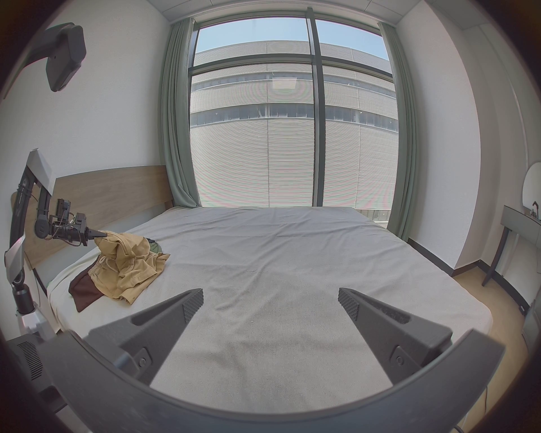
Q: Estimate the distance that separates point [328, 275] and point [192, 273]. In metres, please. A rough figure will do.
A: 0.51
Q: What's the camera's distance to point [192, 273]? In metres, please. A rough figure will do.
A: 0.51
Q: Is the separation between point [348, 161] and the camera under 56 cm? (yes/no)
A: No
